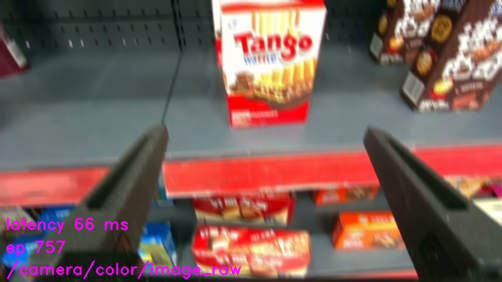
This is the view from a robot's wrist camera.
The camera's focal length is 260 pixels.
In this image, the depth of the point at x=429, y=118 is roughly 316 millimeters.
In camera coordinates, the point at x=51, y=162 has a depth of 276 millimeters.
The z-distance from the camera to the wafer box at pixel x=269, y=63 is 263 millimeters.
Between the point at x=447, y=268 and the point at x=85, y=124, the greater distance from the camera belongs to the point at x=85, y=124.
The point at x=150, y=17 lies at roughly 437 millimeters from the camera.
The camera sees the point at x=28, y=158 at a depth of 280 millimeters.
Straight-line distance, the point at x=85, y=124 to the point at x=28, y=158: 69 millimeters.
